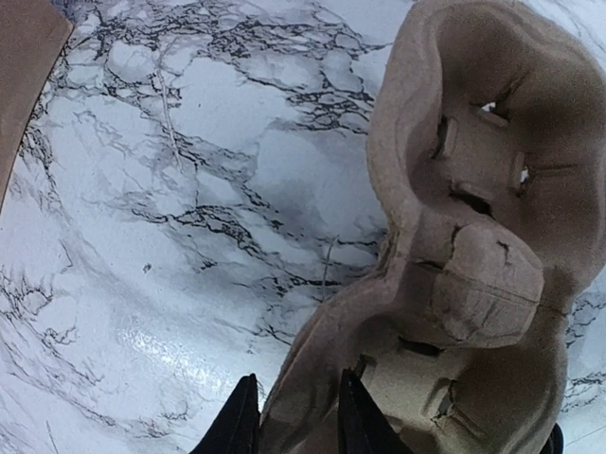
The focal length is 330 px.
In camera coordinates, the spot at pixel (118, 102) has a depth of 15.1 cm.
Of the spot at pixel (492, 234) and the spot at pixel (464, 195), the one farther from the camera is the spot at pixel (464, 195).
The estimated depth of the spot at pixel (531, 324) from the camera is 8.5 cm.
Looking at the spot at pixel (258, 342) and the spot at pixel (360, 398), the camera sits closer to the spot at pixel (360, 398).
